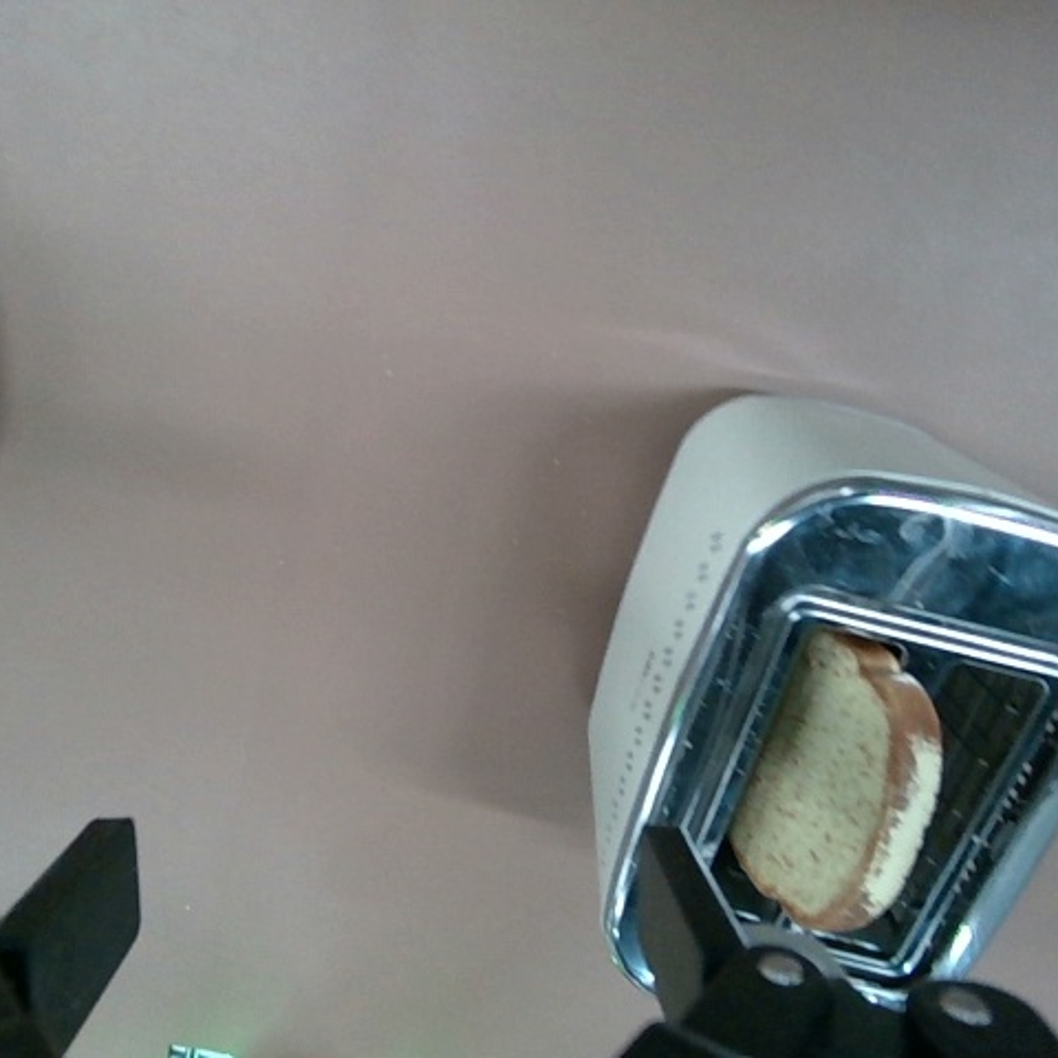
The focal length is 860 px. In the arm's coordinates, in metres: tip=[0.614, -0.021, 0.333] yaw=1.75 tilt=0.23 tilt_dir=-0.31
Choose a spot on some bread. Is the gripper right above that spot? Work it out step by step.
Bread: at (836, 779)
Where the gripper would land: (492, 451)
Offset right in the picture ≈ 0.133 m
Offset up in the picture ≈ -0.072 m
Picture right, in the arm's axes = (cos(yaw), sin(yaw)) = (cos(1.75), sin(1.75)) = (-0.178, 0.984)
Picture up, in the arm's axes = (-sin(yaw), cos(yaw)) = (-0.984, -0.178)
Move = offset right × picture right + offset up × picture up = 0.133 × (-0.178, 0.984) + (-0.072) × (-0.984, -0.178) = (0.047, 0.144) m
Target = tip + move = (0.614, -0.021) + (0.047, 0.144) = (0.661, 0.123) m
Length of the move = √(0.047² + 0.144²) = 0.151 m
Lined up (within 0.02 m)? 0.151 ≥ 0.02, so no
